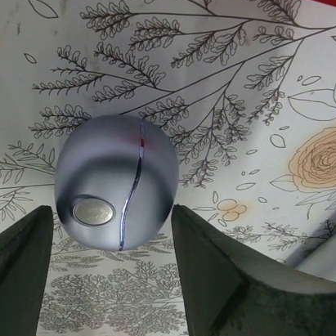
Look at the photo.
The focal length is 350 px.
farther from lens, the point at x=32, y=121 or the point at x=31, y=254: The point at x=32, y=121
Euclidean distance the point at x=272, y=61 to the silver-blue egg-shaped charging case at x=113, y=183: 2.8 inches
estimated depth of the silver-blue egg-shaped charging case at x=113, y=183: 5.0 inches
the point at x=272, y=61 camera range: 5.2 inches
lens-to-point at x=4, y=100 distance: 4.9 inches
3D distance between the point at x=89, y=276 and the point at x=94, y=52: 5.7 inches
